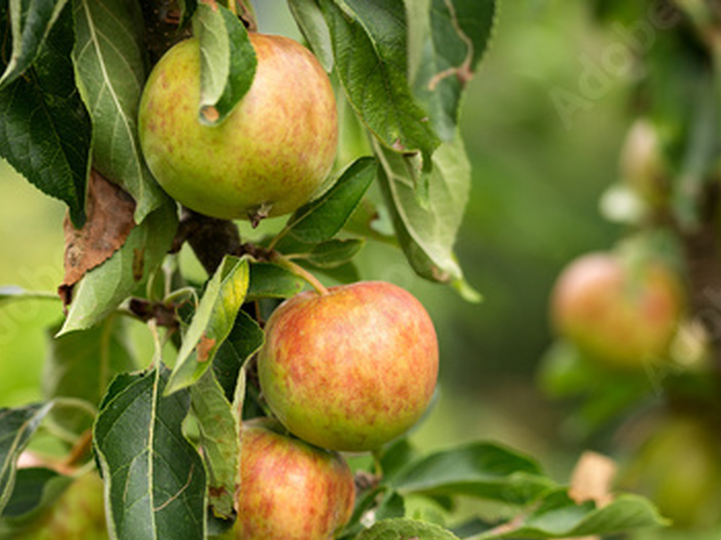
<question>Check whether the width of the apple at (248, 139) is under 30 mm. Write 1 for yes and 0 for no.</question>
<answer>0</answer>
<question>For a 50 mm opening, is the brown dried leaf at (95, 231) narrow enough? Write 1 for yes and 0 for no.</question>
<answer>1</answer>
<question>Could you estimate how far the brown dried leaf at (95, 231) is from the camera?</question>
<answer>554 mm.</answer>
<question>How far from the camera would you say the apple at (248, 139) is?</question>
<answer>528 mm.</answer>
